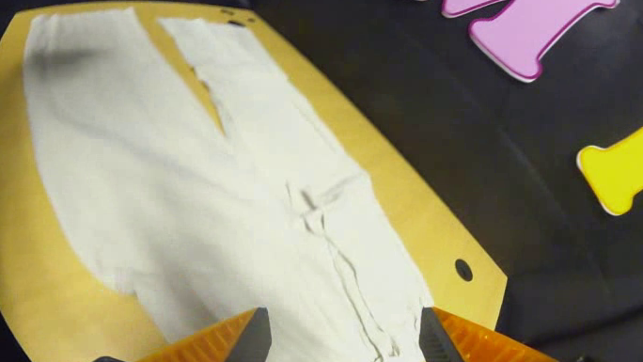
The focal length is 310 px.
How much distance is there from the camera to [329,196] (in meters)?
0.427

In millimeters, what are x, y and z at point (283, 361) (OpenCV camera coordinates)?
(-39, 187, 229)

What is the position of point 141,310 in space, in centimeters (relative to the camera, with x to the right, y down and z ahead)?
(-15.5, 12.2, 19.8)

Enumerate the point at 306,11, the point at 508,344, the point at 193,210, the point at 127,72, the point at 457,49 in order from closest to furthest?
the point at 508,344, the point at 193,210, the point at 127,72, the point at 457,49, the point at 306,11

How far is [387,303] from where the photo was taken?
342 mm

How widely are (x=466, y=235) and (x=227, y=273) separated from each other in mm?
519

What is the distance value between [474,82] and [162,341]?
1.978 feet

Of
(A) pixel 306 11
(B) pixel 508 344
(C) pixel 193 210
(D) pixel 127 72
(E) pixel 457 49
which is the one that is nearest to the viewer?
(B) pixel 508 344

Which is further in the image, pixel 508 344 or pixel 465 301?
pixel 465 301

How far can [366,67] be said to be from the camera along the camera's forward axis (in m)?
0.612

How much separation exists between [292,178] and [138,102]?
0.254 metres

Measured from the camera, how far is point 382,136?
0.668m

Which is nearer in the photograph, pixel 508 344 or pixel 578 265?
pixel 508 344

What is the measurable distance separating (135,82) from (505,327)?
0.985 metres

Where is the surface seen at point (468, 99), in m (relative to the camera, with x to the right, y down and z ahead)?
(0.267, -0.172, 0.485)

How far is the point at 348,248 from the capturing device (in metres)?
0.375

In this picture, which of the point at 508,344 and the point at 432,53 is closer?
the point at 508,344

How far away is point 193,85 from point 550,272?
81.7 centimetres

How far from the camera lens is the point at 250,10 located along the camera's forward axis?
77.5cm

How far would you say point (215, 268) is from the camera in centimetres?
26.1

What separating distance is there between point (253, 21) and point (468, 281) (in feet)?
3.034

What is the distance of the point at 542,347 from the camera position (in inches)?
18.53

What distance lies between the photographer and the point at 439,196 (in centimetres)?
63.1
